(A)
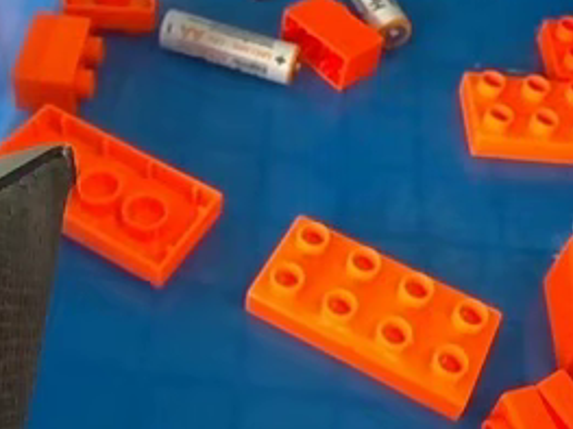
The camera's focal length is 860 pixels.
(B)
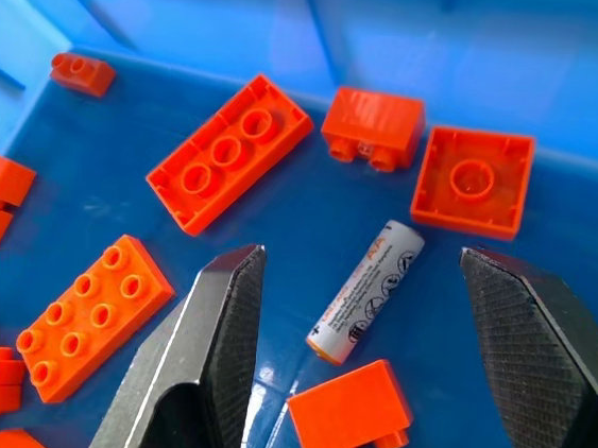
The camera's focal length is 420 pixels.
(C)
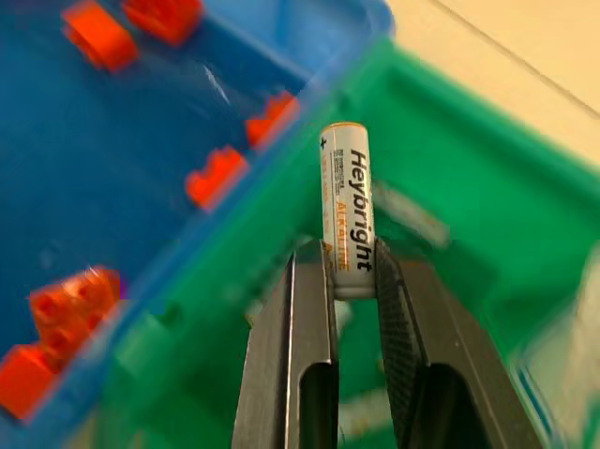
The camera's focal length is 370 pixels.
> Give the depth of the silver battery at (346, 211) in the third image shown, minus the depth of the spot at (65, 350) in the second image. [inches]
-2.5
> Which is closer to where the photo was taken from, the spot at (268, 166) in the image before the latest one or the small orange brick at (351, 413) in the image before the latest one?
small orange brick at (351, 413) in the image before the latest one
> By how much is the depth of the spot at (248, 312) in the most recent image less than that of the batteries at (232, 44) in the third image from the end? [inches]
4.4
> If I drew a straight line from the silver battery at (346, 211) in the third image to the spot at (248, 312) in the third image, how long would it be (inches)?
3.0
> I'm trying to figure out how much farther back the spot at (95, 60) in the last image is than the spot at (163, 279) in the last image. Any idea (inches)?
3.7
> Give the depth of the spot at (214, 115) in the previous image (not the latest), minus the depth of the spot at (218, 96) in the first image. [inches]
-3.0
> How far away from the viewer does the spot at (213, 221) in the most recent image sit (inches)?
4.6
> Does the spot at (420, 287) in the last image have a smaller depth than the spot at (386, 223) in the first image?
yes
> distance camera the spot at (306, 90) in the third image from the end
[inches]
10.8
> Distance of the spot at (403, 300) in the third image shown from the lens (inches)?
2.6
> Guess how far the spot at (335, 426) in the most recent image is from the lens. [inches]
2.4
